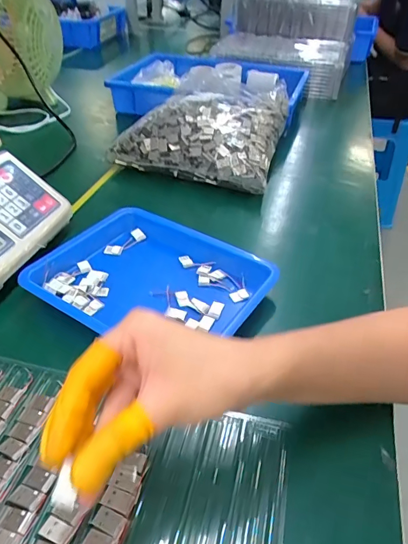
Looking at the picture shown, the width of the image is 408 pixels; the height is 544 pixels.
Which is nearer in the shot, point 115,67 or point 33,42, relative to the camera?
point 33,42

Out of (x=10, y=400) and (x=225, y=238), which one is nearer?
(x=10, y=400)

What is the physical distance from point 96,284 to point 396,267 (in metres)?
2.07

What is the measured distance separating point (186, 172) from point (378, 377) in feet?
1.25

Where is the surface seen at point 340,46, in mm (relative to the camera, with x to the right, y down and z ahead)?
(305, -502, 905)

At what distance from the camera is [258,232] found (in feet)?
1.85

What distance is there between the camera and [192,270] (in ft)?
1.44

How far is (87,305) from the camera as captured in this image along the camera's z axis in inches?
15.40

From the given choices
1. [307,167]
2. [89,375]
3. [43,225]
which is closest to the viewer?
[89,375]

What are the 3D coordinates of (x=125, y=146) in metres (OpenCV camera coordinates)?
(-0.112, -0.180, 0.582)

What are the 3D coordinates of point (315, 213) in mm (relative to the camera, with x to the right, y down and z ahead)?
(149, -79, 547)

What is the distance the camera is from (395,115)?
1.75m

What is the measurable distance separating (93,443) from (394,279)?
225.1cm

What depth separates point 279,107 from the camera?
0.63m

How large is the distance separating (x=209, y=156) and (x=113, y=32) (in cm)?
88.0

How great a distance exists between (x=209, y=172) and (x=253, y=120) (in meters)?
0.10

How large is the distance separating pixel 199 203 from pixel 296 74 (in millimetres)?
421

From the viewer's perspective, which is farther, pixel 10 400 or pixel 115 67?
pixel 115 67

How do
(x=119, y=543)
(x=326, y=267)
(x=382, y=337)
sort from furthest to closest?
(x=326, y=267)
(x=382, y=337)
(x=119, y=543)

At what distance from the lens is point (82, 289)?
408 millimetres

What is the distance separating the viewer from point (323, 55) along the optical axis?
2.801 ft

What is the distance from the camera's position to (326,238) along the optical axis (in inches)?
20.01

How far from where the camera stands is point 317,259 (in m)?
0.52
